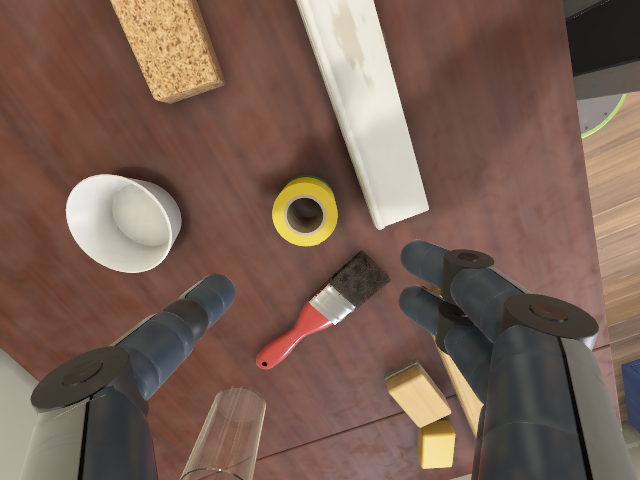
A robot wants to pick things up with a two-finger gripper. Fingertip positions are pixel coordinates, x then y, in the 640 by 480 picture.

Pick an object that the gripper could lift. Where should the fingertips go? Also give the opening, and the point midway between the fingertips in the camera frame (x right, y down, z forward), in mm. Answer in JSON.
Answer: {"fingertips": [[295, 301], [330, 330]], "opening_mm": 66, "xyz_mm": [-9, 101, 358]}

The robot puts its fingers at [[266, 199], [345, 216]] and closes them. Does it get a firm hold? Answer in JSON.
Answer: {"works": true}

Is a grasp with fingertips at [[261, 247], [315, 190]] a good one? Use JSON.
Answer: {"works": false, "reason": "finger_hits_object"}

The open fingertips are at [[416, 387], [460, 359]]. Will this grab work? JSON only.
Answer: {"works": false, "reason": "finger_hits_object"}

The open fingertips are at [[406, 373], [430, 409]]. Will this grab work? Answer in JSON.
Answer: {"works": false, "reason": "finger_hits_object"}

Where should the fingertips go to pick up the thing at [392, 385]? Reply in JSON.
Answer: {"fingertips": [[383, 389], [443, 379]]}

